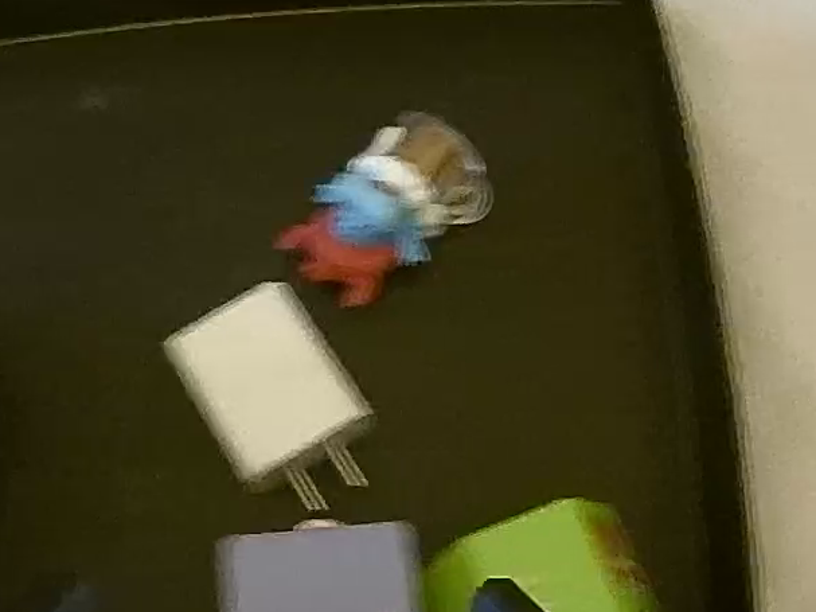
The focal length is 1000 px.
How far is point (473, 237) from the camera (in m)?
0.299
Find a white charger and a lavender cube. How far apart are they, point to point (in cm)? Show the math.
White charger: at (268, 384), depth: about 27.0 cm
Lavender cube: at (319, 609), depth: about 22.1 cm
Offset in the image plane: about 5.1 cm
Depth offset = 27.0 - 22.1 = 4.9 cm
Total distance = sqrt(offset in the image plane^2 + depth offset^2) = sqrt(5.1^2 + 4.9^2) = 7.1 cm
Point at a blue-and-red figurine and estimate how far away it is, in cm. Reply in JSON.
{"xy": [370, 226], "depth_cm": 28.5}
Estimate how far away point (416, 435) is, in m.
0.277
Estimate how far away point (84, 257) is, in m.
0.314
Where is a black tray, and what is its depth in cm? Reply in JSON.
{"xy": [565, 186], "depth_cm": 30.2}
